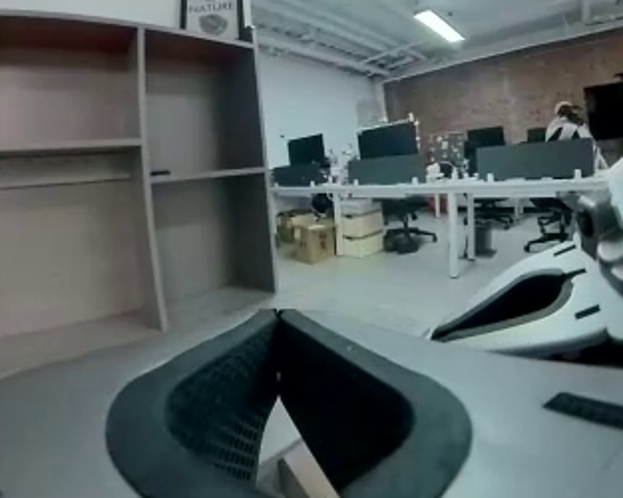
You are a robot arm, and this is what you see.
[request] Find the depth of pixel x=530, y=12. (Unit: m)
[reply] approx. 3.00 m
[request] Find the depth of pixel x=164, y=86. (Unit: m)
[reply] approx. 0.55 m
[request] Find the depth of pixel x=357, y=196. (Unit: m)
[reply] approx. 3.06 m
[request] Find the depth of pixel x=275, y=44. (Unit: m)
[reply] approx. 3.36 m
